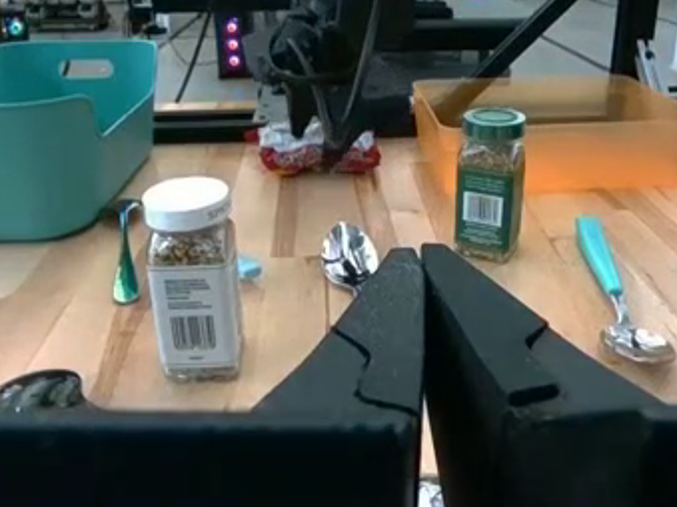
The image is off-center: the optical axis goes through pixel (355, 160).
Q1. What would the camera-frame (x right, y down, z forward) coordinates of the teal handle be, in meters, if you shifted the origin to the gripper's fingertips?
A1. [0.164, 0.046, 0.357]

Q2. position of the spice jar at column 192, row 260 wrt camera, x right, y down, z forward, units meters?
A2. [-0.084, 0.052, 0.334]

